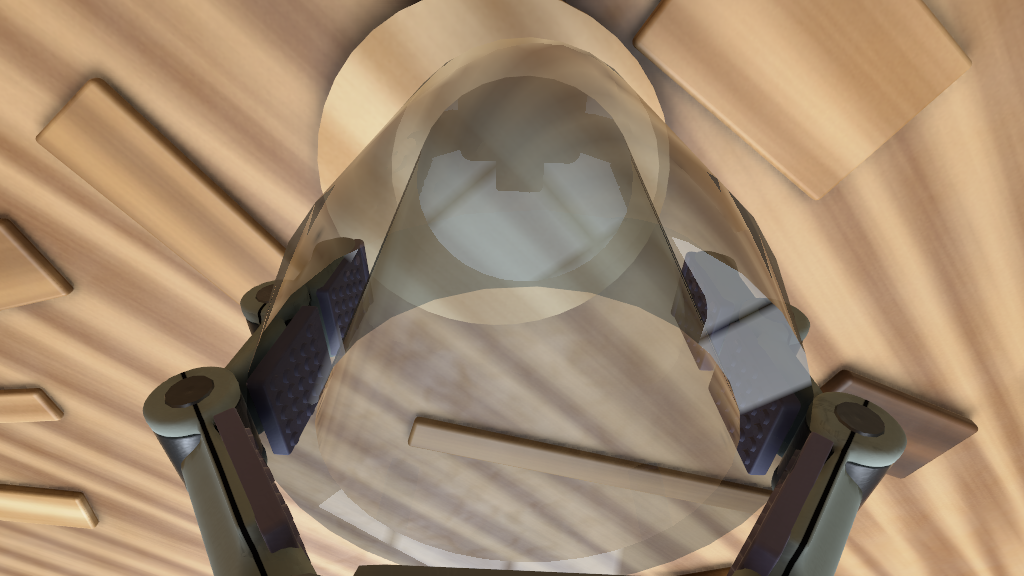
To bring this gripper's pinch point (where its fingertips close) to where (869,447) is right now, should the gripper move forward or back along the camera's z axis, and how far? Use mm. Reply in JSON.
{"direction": "back", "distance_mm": 61}

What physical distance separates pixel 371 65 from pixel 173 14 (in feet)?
0.287

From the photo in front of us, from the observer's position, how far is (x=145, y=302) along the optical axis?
0.942ft

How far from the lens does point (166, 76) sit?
0.214 m

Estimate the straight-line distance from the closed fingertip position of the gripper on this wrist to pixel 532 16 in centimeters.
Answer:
11.9

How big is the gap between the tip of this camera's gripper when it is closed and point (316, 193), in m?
0.158

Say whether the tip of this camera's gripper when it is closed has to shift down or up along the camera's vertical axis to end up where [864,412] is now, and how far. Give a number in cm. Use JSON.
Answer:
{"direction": "down", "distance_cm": 2.3}

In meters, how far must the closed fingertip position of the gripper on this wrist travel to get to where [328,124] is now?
0.135

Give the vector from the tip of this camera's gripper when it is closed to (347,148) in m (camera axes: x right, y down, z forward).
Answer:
(-0.080, -0.065, 0.079)

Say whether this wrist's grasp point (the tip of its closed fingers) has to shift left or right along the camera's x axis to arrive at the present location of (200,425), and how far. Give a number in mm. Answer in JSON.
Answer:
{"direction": "left", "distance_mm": 57}

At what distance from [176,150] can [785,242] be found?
32.3 cm

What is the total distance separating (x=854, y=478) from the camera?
0.271 ft

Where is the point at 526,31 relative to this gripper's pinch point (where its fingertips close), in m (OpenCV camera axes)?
(0.003, -0.104, 0.052)

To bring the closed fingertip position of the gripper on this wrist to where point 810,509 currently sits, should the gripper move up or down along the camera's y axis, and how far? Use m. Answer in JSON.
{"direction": "down", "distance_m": 0.034}

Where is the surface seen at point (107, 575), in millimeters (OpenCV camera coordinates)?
(-421, 300, 489)

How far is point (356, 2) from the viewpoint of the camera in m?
0.198

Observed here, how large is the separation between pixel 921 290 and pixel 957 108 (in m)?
0.112

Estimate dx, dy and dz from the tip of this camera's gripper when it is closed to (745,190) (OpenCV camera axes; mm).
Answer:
(119, -51, 107)

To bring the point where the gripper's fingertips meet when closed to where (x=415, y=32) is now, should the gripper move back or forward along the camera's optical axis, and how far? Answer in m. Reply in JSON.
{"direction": "forward", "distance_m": 0.052}

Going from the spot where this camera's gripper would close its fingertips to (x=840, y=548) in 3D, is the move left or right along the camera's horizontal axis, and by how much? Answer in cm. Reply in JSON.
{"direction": "right", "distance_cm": 4.8}
